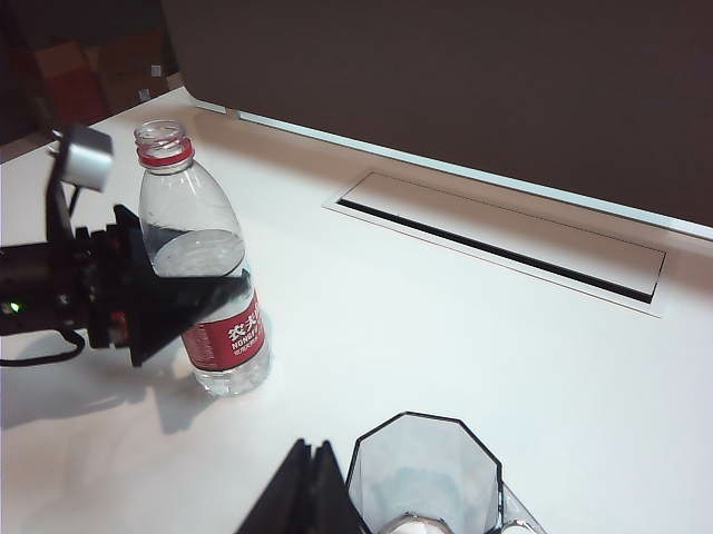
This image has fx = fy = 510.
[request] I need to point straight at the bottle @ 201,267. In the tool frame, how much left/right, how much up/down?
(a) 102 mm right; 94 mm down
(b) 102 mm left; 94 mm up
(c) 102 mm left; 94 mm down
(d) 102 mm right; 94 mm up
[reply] c
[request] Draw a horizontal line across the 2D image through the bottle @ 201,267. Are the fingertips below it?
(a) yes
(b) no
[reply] a
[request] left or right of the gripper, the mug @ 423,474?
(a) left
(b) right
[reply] b
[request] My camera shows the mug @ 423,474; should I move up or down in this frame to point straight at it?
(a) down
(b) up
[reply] a
